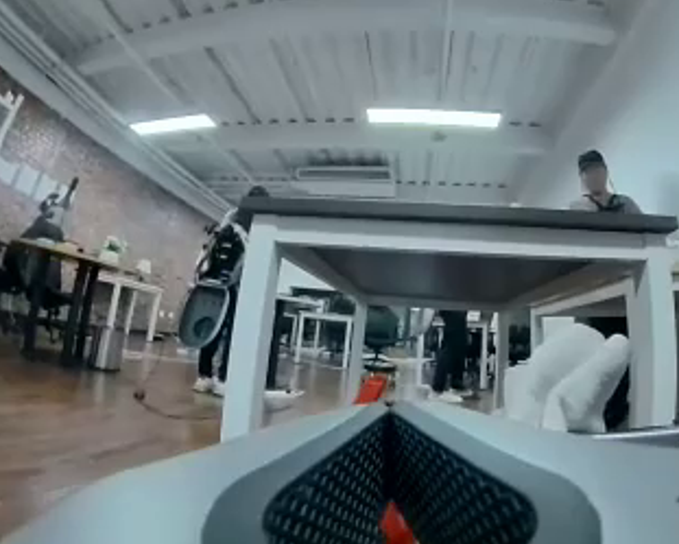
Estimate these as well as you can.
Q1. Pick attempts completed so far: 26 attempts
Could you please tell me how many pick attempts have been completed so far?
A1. So far, 26 attempts have been completed.

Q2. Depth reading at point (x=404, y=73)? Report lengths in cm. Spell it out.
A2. two hundred eighty-three centimetres

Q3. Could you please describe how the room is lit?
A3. The room is lit by bright rectangular lights on the ceiling.

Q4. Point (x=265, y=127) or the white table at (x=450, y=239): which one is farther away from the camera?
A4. point (x=265, y=127)

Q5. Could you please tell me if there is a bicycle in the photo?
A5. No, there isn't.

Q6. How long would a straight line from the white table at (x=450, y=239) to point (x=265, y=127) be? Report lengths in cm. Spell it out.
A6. four hundred three centimetres

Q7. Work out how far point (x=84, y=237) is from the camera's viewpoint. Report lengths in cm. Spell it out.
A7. three hundred sixty-eight centimetres

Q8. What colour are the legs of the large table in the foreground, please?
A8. The legs of the large table are white.

